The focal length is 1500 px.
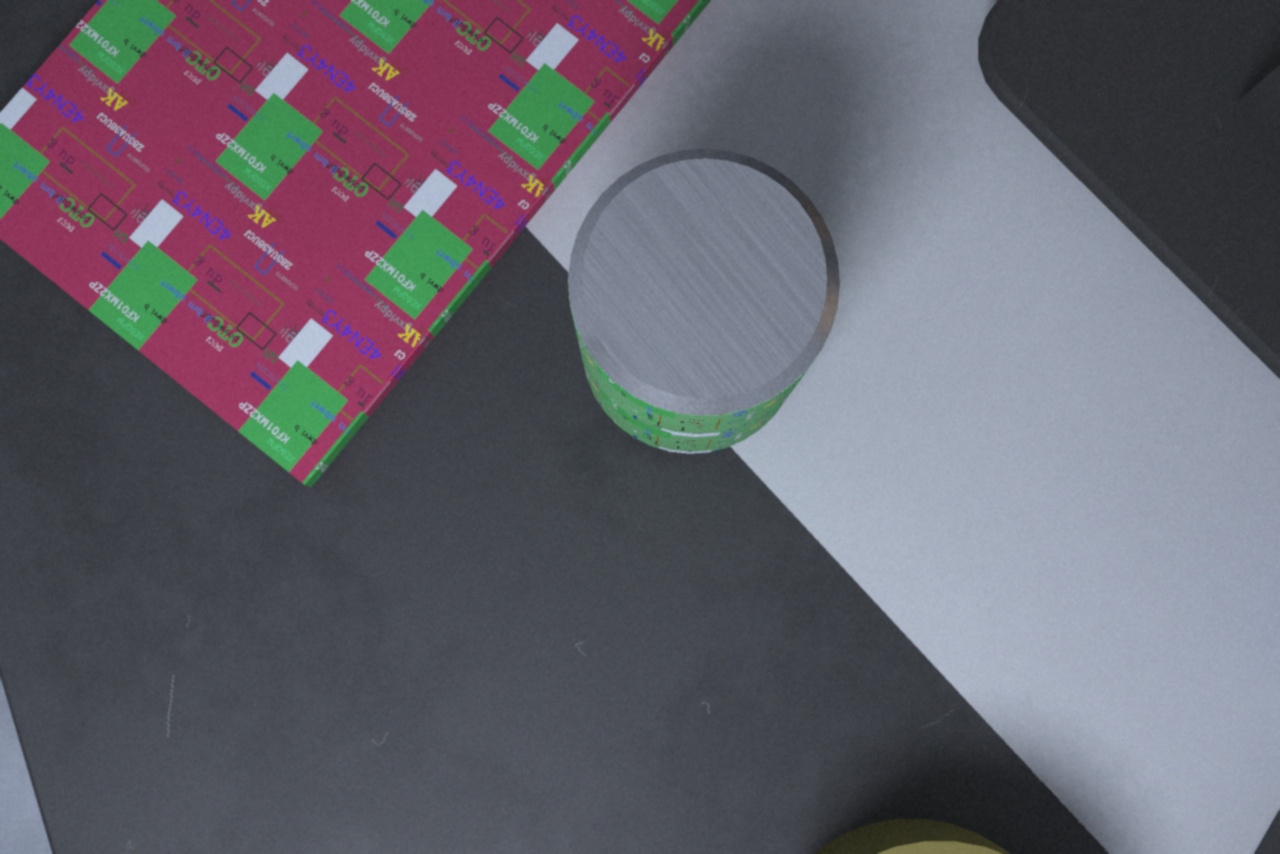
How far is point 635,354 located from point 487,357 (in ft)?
0.408

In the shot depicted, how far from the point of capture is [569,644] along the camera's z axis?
0.504 meters

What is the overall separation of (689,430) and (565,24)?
0.164m

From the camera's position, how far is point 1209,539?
50.7cm

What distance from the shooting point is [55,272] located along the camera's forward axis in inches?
19.91

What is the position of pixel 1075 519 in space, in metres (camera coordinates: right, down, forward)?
(0.147, 0.031, 0.507)

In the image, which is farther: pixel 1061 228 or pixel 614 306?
pixel 1061 228

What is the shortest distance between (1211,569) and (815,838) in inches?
6.33

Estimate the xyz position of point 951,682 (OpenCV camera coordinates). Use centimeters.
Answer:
(10.4, 8.5, 50.1)

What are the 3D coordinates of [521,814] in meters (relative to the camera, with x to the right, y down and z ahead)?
(-0.039, 0.128, 0.498)

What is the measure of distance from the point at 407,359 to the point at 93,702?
0.155m

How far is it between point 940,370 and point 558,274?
0.443ft

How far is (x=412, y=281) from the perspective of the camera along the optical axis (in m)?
0.506

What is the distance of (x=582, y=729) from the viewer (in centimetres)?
50.1

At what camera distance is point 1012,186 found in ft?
1.709

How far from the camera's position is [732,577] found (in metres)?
0.507

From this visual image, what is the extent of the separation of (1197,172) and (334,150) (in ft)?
0.963

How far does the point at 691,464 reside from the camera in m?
0.511

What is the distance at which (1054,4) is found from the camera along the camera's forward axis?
51.8 cm
